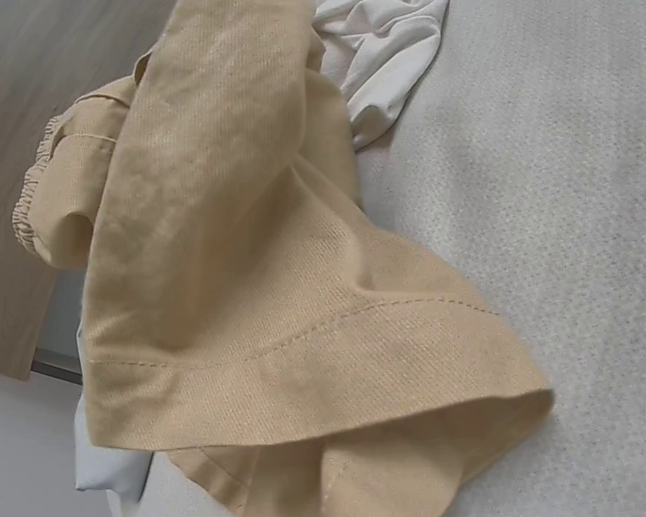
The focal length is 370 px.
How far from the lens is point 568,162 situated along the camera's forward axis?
8.5cm

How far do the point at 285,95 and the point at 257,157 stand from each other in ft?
0.056

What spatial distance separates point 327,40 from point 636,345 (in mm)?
205

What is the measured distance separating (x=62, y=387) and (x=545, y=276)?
902mm

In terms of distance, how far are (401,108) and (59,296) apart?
773mm

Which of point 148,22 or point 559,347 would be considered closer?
point 559,347

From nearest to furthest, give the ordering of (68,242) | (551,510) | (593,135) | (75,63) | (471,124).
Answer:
(551,510)
(593,135)
(471,124)
(68,242)
(75,63)

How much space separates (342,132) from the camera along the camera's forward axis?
142mm

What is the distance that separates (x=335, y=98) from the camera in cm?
14.5

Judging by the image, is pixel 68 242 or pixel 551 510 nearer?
pixel 551 510

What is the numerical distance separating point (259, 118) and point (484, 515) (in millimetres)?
103

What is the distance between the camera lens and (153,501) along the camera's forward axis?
0.193 meters

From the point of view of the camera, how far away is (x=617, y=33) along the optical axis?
3.39 inches

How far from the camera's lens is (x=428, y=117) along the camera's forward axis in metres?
0.137

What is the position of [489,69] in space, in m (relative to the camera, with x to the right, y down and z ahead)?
(0.057, -0.070, 0.123)

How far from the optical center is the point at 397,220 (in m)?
0.128

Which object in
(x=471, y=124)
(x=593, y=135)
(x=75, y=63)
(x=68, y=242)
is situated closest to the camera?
(x=593, y=135)

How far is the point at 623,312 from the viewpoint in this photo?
2.41 inches

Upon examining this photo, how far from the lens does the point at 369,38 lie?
0.566 ft

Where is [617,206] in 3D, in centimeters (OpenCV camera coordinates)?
(6.5, -1.5, 7.1)

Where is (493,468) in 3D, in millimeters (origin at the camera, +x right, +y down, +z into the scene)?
(37, 45, 68)

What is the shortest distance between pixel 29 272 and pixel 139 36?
52.1 centimetres

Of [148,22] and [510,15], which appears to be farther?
[148,22]
